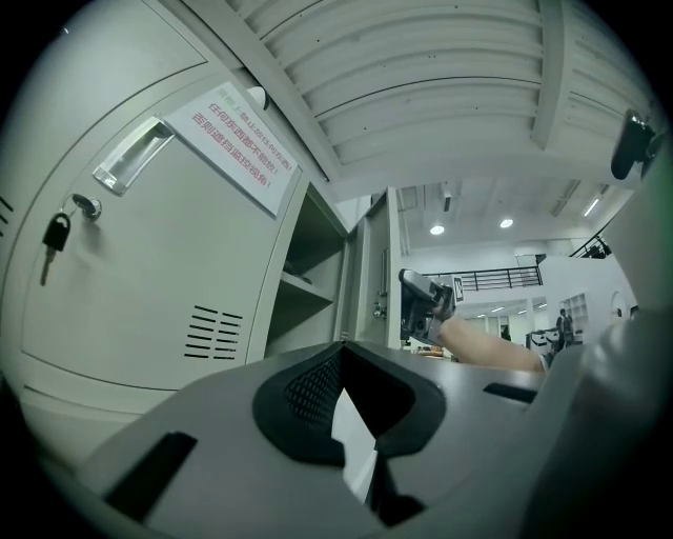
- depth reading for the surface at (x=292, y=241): 63.5 cm
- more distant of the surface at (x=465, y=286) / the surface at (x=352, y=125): the surface at (x=465, y=286)
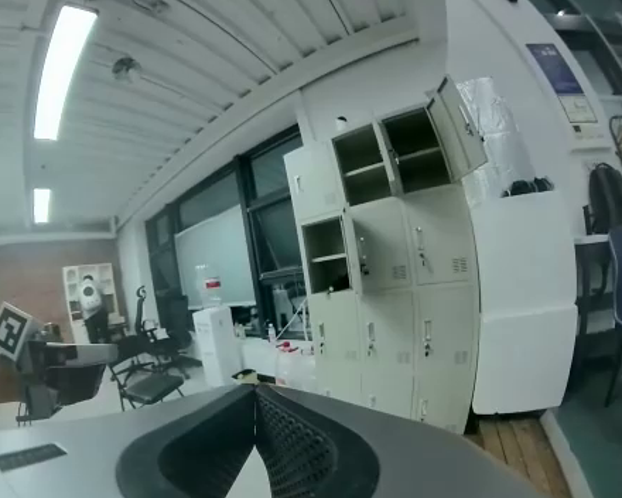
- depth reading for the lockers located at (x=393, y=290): 108.6 cm
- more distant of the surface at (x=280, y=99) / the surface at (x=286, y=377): the surface at (x=280, y=99)
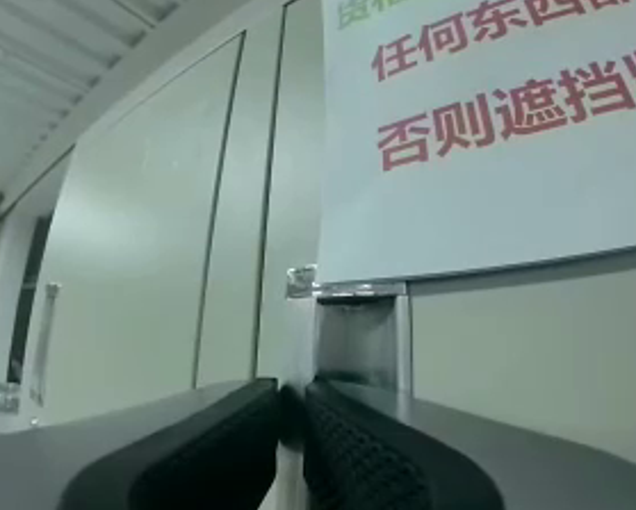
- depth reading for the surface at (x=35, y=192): 243.7 cm
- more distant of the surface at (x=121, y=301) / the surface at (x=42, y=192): the surface at (x=42, y=192)
